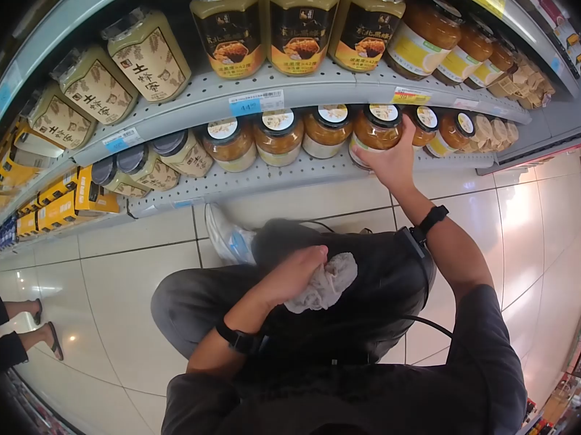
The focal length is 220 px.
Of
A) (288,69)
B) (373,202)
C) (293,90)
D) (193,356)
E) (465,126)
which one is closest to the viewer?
(288,69)

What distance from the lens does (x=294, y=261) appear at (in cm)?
35.0

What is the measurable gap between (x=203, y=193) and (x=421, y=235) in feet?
1.55

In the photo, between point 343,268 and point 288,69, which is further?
point 343,268

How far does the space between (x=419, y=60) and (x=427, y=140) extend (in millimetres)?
216

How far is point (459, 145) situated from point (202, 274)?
26.30 inches

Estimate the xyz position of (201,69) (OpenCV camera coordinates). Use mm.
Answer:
(-143, -233, 276)

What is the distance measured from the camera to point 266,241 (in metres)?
0.55

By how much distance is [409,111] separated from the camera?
0.38 m

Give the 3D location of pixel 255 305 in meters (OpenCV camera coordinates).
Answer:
(-0.056, 0.141, 0.336)

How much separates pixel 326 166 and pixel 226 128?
25.4 cm

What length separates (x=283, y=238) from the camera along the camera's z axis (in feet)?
1.77

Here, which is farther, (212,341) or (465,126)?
(465,126)

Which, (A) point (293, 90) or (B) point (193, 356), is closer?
(A) point (293, 90)

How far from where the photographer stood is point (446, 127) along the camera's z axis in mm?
408

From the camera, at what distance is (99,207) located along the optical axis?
39.5 cm

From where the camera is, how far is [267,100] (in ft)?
0.97

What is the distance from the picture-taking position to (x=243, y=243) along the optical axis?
546 mm

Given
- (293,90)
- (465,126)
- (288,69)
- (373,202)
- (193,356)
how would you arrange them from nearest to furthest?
(288,69) → (293,90) → (193,356) → (465,126) → (373,202)

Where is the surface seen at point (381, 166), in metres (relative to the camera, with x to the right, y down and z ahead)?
(0.169, -0.096, 0.386)

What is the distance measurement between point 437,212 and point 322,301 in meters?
0.25

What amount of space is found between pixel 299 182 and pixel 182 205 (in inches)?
11.45

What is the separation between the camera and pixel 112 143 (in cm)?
28.0
